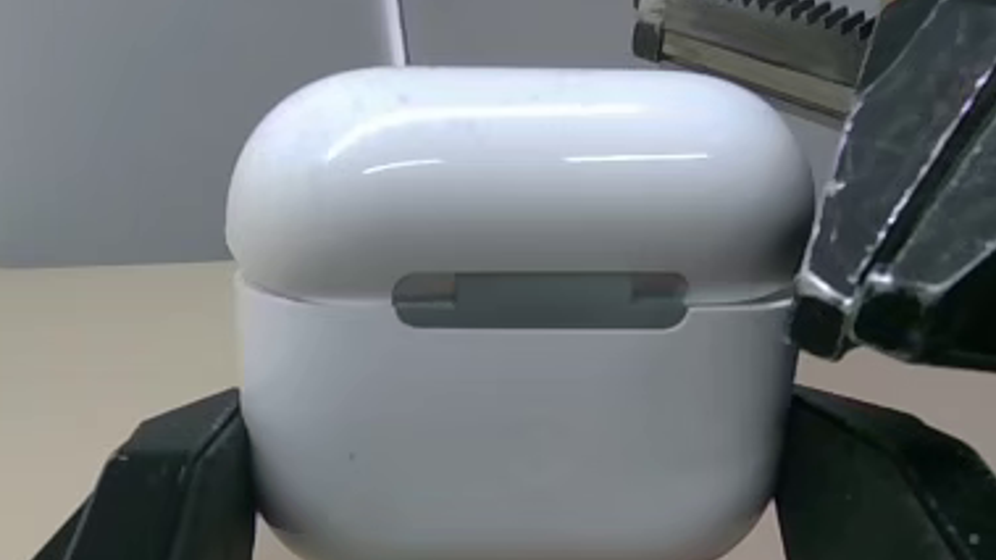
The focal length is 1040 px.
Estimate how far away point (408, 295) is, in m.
0.083
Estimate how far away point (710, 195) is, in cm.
7.8
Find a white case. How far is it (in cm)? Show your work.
Position in the image: (519, 327)
Opposite edges: (240, 326), (787, 326)
Span in the image = 787 - 240 = 547 px
Actual span ≈ 4.4 cm
Depth = focal length * actual span / span in the image = 1040 * 4.4 / 547 = 8.4 cm
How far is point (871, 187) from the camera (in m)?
0.073
